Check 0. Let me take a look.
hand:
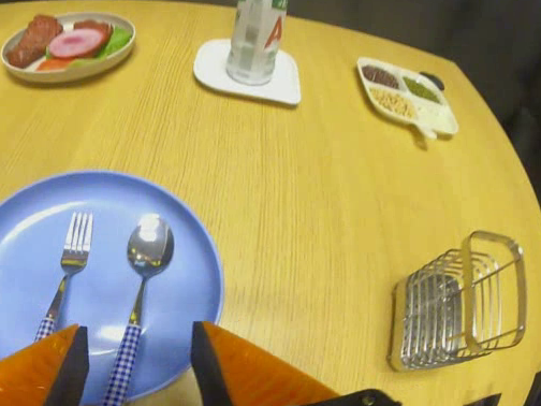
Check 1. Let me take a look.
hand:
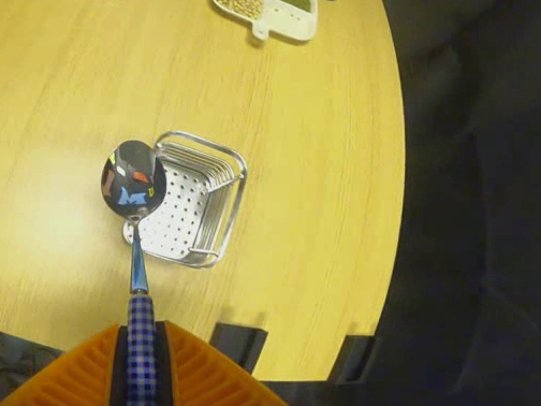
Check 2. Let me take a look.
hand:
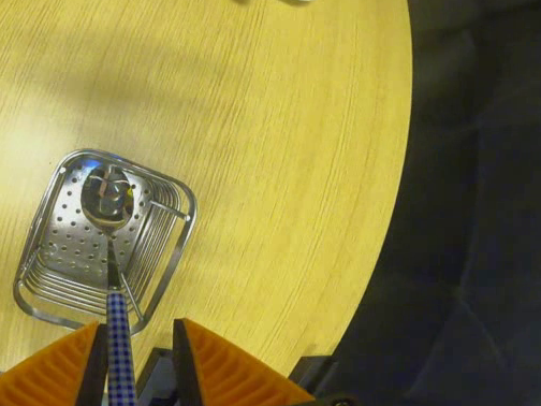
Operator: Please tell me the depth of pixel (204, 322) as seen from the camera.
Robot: 309 mm
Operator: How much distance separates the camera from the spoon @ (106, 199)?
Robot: 241 mm
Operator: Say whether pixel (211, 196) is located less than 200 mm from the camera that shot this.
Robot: no
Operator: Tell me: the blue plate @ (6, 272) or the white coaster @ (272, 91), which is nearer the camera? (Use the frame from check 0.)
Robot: the blue plate
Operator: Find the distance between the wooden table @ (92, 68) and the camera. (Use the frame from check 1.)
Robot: 329 mm
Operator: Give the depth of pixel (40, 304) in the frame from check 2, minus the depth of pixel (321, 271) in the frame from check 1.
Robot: -184 mm
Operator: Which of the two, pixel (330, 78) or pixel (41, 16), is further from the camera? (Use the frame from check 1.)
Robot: pixel (330, 78)
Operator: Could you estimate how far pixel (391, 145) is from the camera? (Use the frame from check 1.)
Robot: 492 mm
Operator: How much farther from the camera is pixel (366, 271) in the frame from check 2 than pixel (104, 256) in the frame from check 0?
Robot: 154 mm
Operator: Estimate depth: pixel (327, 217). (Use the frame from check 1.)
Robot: 424 mm
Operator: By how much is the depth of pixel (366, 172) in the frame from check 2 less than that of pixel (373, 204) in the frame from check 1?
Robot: 69 mm
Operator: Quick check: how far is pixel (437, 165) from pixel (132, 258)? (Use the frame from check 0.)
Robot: 394 mm
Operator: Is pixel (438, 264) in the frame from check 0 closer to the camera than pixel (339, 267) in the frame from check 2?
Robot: yes
